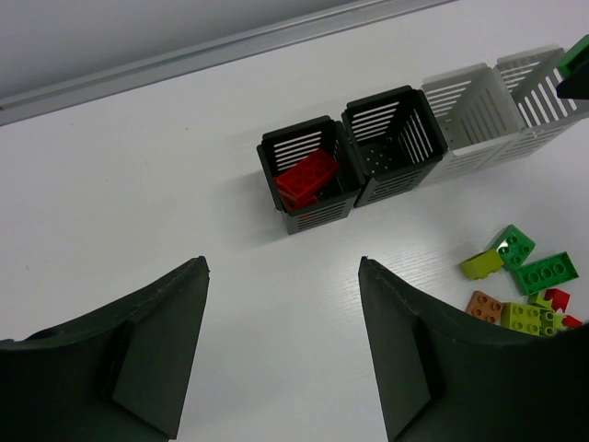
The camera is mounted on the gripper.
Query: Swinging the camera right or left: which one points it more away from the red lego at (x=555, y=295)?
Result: left
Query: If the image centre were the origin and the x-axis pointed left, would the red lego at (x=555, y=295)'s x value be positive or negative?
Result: negative
